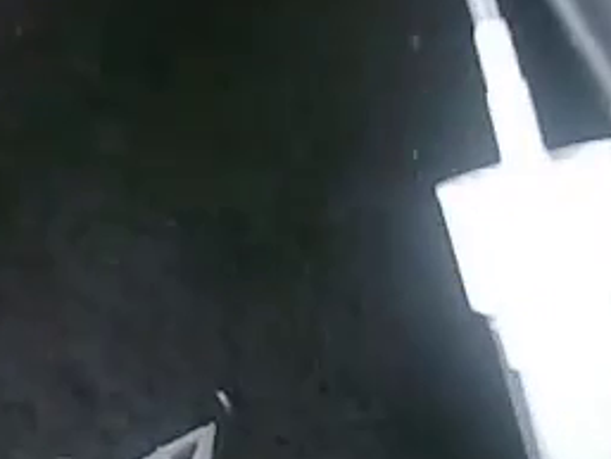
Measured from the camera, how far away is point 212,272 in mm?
152

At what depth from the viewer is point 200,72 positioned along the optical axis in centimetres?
15.1

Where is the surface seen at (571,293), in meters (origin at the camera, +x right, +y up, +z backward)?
(0.033, -0.008, -0.131)

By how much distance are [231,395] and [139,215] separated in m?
0.029

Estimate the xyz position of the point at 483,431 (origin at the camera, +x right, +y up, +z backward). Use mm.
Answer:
(25, -29, -152)

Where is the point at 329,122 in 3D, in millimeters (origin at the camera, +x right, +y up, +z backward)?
(3, 15, -150)

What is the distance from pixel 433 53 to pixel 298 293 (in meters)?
0.038

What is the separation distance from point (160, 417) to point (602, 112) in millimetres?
75

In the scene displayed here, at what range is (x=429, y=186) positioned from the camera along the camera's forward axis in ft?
0.494

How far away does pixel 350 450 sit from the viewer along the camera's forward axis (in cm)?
15.3

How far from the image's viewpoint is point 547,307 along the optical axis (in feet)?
0.433

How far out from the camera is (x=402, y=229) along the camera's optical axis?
15.1cm

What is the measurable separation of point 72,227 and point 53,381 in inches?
0.88

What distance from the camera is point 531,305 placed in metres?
0.133

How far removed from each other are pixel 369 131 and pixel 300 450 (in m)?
0.046

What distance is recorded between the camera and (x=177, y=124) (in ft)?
0.497

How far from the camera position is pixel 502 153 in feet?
0.471

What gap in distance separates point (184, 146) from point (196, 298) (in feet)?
0.070
